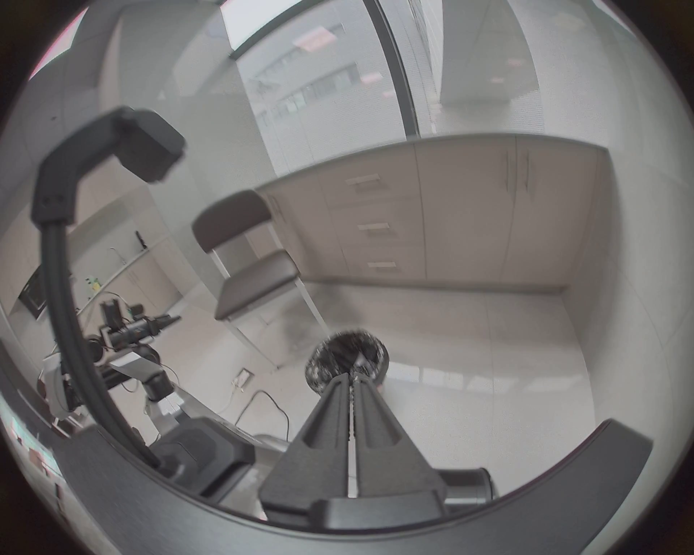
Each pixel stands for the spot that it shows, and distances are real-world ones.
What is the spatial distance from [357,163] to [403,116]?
502 mm

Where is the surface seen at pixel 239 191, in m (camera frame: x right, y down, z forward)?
(-0.511, -0.409, 0.779)

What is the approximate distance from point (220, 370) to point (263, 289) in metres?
0.77

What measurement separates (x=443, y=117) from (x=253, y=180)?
4.571ft

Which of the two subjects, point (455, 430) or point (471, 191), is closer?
point (455, 430)

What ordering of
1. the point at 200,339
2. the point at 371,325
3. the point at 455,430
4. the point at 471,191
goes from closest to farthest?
the point at 455,430 → the point at 471,191 → the point at 371,325 → the point at 200,339

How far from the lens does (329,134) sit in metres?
1.15

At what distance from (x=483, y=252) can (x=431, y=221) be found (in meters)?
0.28

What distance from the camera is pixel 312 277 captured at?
1402 millimetres

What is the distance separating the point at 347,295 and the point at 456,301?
0.65 meters

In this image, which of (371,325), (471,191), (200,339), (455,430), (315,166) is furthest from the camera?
(200,339)

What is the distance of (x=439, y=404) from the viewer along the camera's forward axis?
0.56m

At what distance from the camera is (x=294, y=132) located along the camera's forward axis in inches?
48.37

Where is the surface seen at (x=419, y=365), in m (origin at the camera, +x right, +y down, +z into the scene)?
(0.308, 0.371, 0.715)

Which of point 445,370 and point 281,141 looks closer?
point 445,370

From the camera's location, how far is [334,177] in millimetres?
784

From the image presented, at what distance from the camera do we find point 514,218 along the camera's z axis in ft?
1.84

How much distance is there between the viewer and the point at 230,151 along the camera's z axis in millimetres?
1083

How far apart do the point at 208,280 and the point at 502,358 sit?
65.45 inches

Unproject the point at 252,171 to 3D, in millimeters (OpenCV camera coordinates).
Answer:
(-755, -844, 1290)

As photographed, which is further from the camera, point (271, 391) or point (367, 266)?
point (367, 266)

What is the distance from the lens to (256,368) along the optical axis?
0.91 metres

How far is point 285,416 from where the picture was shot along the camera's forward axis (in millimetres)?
672
